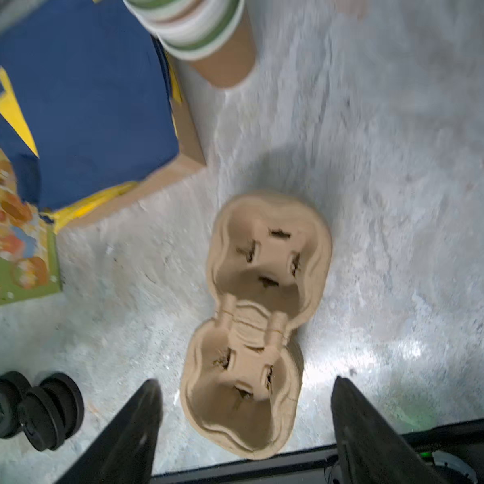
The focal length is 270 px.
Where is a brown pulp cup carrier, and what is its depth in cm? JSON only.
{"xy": [270, 244], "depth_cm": 27.5}
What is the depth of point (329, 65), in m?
0.29
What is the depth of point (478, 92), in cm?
25.3
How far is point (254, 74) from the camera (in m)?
0.32
